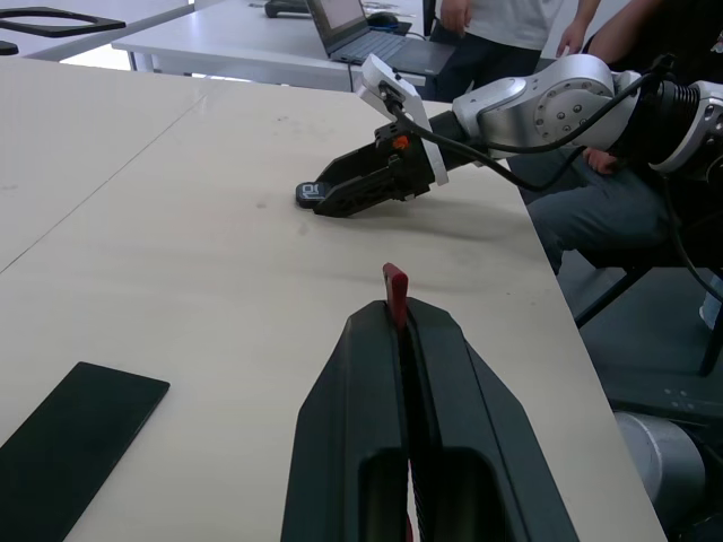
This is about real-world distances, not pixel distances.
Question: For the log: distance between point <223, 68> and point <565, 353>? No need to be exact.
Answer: ~95 centimeters

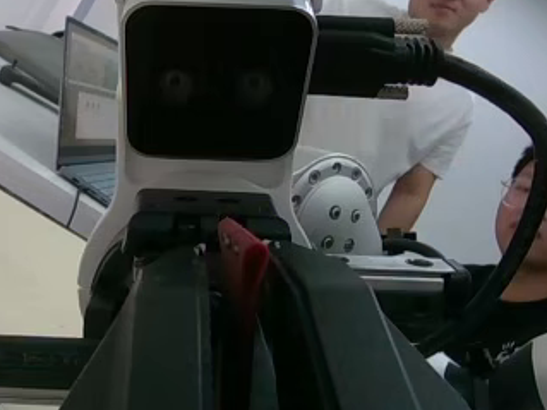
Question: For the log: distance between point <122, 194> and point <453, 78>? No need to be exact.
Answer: ~8 centimeters

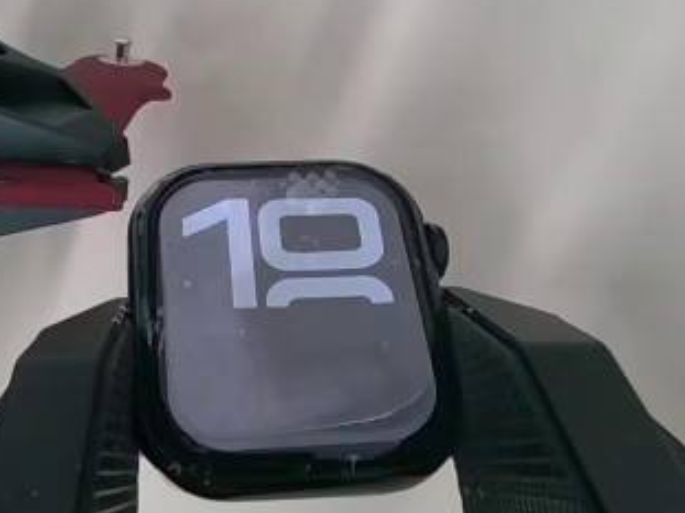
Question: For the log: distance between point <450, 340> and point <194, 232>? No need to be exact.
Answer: ~3 centimeters

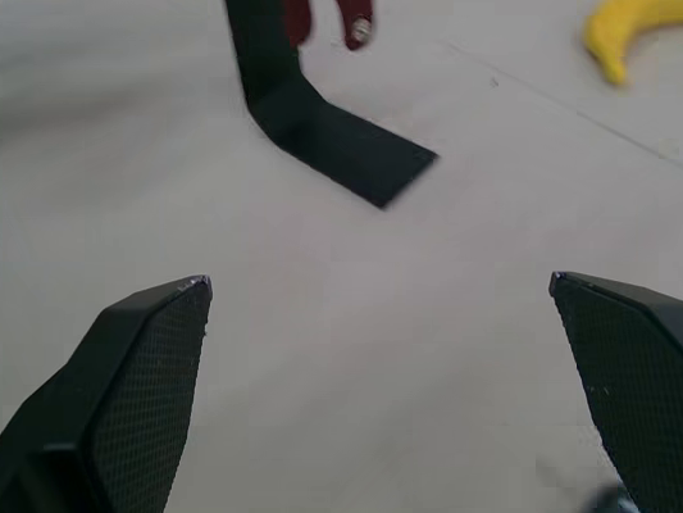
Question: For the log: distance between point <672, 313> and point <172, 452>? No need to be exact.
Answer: ~8 centimeters

